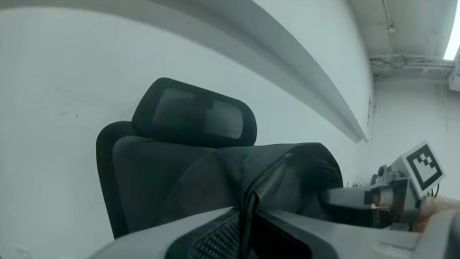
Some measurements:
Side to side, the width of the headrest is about 178 mm.
